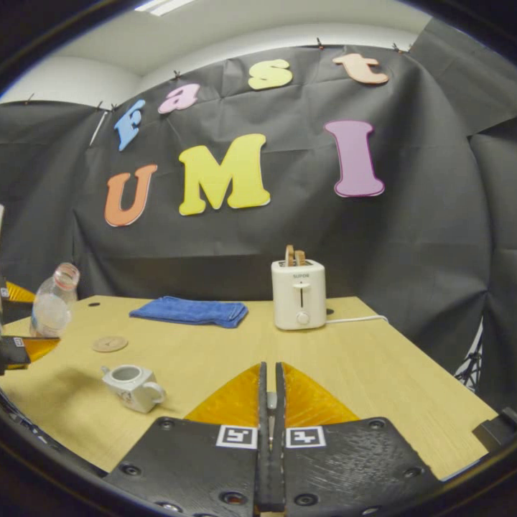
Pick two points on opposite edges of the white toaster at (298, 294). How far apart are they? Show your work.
Actual size ≈ 12.5 cm
Edge pixels: (272, 296), (325, 292)
Size in the image = √((325 - 272)² + (296 - 292)²) = 53 px
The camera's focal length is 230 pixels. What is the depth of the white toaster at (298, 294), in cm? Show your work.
Depth = focal length × actual size / size in the image = 230 × 12.5 / 53 = 54.2 cm
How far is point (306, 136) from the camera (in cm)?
67.2
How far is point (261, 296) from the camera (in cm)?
79.2
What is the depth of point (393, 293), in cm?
68.3
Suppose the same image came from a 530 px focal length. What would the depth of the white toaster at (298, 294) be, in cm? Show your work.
Depth = focal length × actual size / size in the image = 530 × 12.5 / 53 = 125.0 cm
